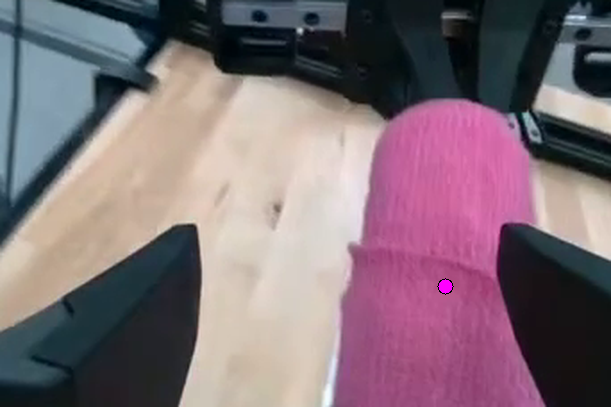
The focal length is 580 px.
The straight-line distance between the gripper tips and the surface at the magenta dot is 0.025 meters.
